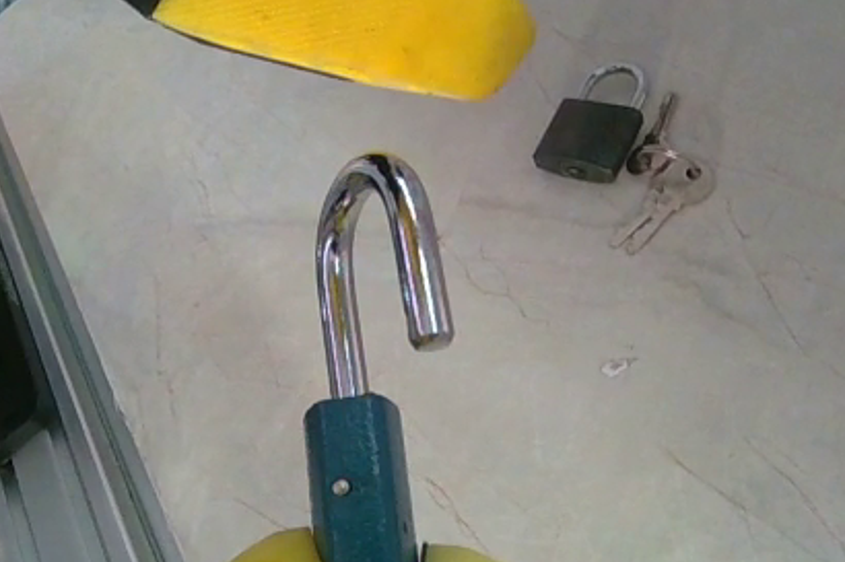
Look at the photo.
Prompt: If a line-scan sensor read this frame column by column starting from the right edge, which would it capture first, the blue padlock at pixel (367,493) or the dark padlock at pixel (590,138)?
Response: The dark padlock.

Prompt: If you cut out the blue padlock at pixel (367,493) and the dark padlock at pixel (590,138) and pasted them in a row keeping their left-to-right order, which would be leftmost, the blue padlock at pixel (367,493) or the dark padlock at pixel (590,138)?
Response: The blue padlock.

